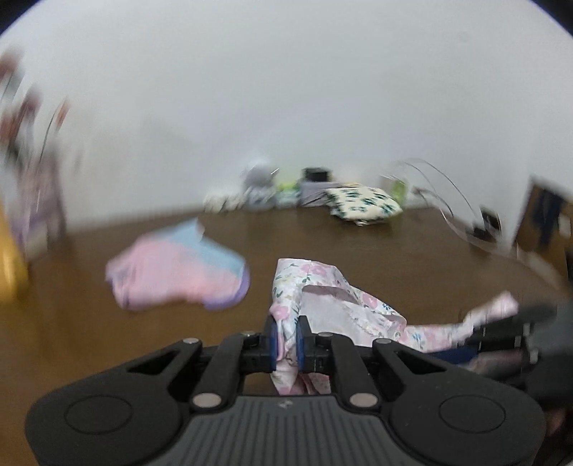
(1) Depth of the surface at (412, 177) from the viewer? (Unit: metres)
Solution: The camera is 0.808 metres from the surface at (412, 177).
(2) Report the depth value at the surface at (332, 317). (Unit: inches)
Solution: Approximately 6.9 inches.
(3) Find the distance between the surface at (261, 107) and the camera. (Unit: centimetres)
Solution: The depth is 63.1 centimetres.
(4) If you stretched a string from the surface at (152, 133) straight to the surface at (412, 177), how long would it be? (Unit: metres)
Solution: Best guess: 0.819 metres.
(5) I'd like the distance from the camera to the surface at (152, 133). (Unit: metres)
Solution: About 0.596 metres from the camera.
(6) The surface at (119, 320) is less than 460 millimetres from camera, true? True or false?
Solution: True
